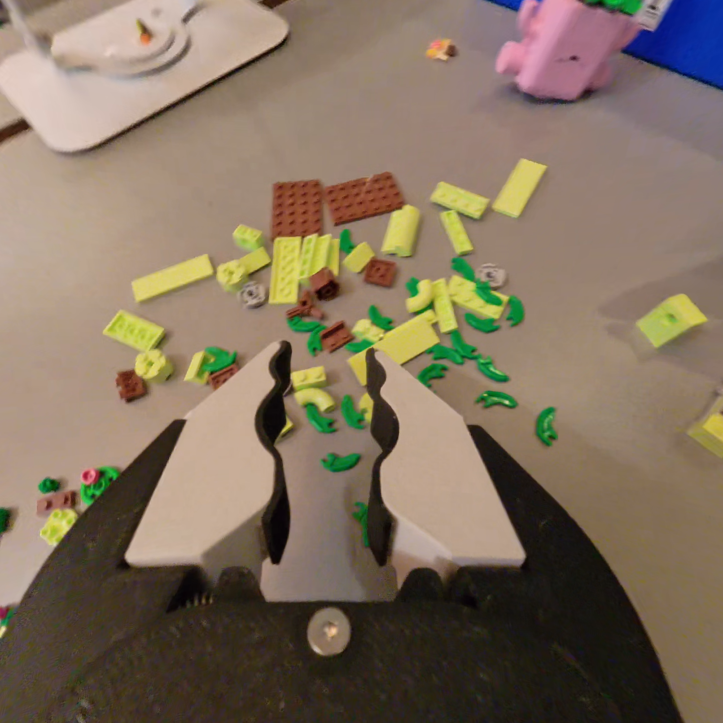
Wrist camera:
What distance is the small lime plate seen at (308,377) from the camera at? approximately 18.0 cm
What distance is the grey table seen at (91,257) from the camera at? approximately 22.5 cm
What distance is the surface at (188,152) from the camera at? approximately 26.9 cm
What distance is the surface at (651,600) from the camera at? approximately 14.8 cm
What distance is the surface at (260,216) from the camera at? approximately 24.1 cm
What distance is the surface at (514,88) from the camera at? approximately 29.4 cm
